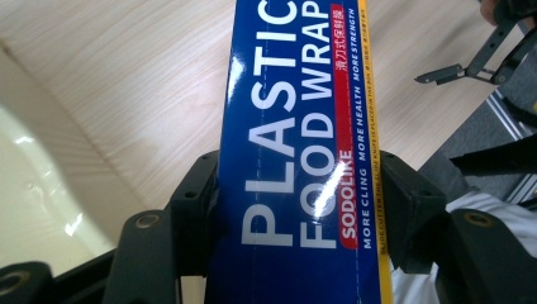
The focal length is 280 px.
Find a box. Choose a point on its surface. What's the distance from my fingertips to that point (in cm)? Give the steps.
Where the fingertips would meet: at (292, 170), depth ≈ 11.4 cm
Box: at (300, 252), depth ≈ 8.0 cm
Ahead = object depth - fingertip depth = 8.0 - 11.4 = -3.4 cm
Right of the fingertips ≈ 0.0 cm
Down from the fingertips ≈ 2.2 cm
Straight-line distance = √(ahead² + right² + down²) = √((-3.4)² + 0.0² + 2.2²) = 4.0 cm
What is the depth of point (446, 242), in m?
0.071
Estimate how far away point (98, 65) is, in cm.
28.8
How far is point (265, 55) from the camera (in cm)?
10.6
